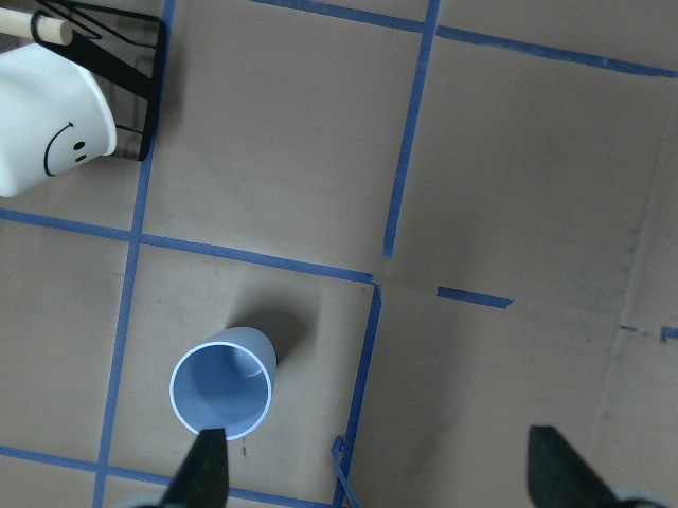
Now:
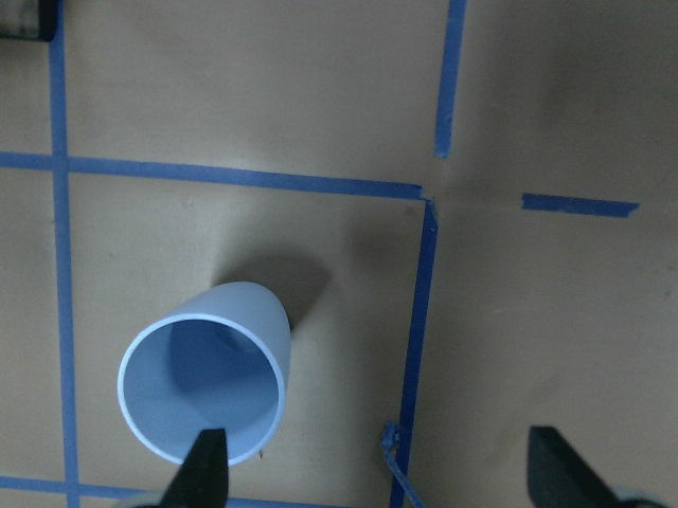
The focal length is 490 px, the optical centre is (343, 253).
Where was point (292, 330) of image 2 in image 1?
[278, 364]
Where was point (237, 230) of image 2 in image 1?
[248, 292]
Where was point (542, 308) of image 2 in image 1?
[448, 364]
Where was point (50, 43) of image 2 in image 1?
[142, 162]
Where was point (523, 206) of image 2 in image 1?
[438, 294]
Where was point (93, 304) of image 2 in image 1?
[141, 333]
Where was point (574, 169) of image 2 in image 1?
[471, 274]
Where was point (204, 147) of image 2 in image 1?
[233, 236]
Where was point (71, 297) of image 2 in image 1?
[127, 327]
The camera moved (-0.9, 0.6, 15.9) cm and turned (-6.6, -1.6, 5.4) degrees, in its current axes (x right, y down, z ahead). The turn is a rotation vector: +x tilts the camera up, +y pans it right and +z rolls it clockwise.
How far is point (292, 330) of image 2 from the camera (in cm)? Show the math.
Match in image 1: (278, 364)
Lens distortion: small
With the camera's turn undone = (278, 364) rotated by (6.6, 1.6, -5.4) degrees = (301, 311)
Parallax in y = 311 - 330 = -19 px
Pixels from centre = 311 - 253 = 58 px
Depth = (focal length × move down - pixels from centre × move ahead) / parallax = (490 × 0.6 - 58 × 15.9) / (-19) = (294 - 922.2) / (-19) = -628.2 / (-19) = 33.1 cm
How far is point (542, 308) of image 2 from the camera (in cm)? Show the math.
Match in image 1: (448, 364)
Lens distortion: small
With the camera's turn undone = (448, 364) rotated by (6.6, 1.6, -5.4) degrees = (468, 296)
Parallax in x = 468 - 542 = -74 px
Pixels from centre = 468 - 343 = 125 px
Depth = (focal length × move right - pixels from centre × move ahead) / parallax = (490 × (-0.9) - 125 × 15.9) / (-74) = (-441 - 1987.5) / (-74) = -2428.5 / (-74) = 32.8 cm
